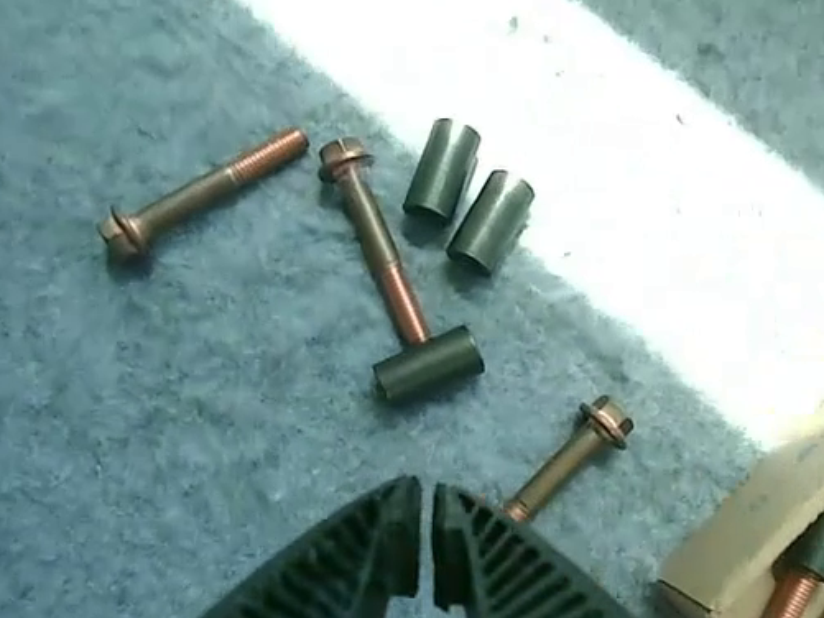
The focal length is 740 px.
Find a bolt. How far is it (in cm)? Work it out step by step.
Location: (127, 234)
Edges: (106, 241), (305, 150)
Size in pixels = sqrt((305 - 106)^2 + (241 - 150)^2) = 219 px
Actual size ≈ 7.2 cm
Distance = focal length * actual size / size in pixels = 740 * 7.2 / 219 = 24.3 cm
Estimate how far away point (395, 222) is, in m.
0.26
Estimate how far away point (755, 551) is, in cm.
20.7
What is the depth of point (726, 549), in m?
0.22
